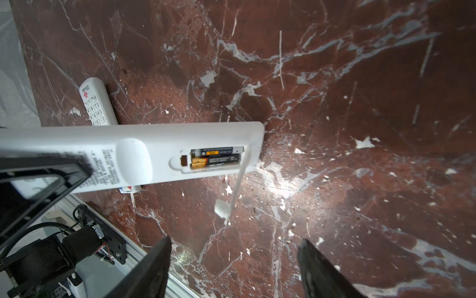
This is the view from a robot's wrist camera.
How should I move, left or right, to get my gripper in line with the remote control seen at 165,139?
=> Left
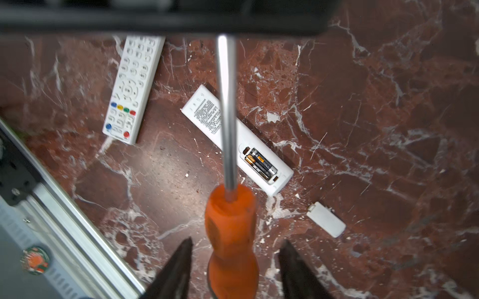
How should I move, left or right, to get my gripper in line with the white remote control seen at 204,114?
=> Left
